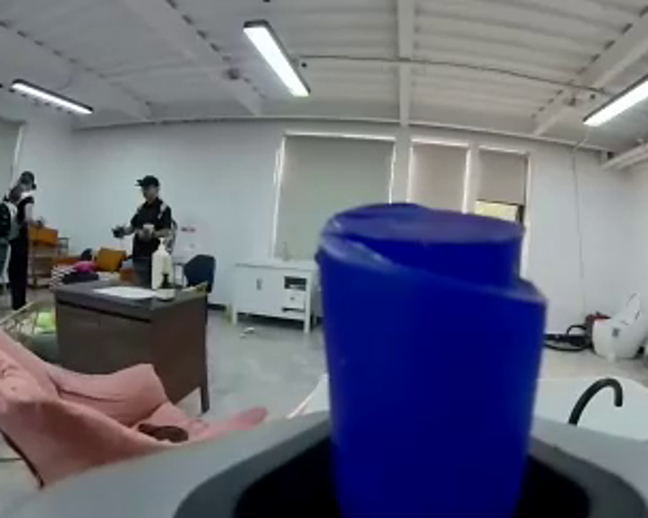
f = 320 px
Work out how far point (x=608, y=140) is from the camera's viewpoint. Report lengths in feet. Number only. 10.5
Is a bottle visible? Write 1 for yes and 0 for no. 1
